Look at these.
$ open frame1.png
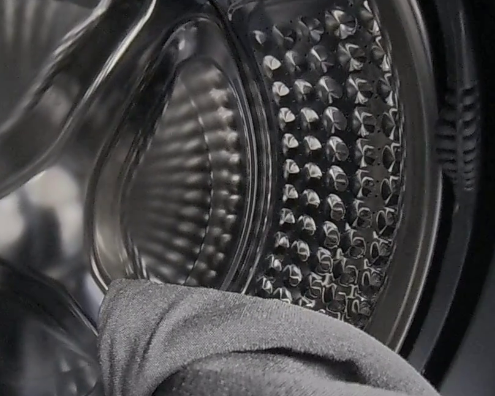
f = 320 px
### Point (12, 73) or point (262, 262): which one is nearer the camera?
point (12, 73)

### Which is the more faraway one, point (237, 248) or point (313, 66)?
point (237, 248)

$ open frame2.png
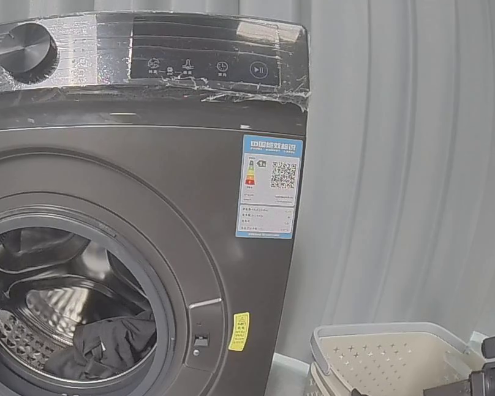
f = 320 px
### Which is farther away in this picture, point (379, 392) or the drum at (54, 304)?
point (379, 392)

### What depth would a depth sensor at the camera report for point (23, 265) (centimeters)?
about 57.3 cm

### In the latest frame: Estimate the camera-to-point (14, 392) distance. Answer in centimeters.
about 32.3 cm

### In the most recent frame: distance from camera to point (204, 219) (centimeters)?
about 34.4 cm

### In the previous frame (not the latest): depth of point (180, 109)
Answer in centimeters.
about 30.8 cm

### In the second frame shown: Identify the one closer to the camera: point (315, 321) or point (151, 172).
point (151, 172)

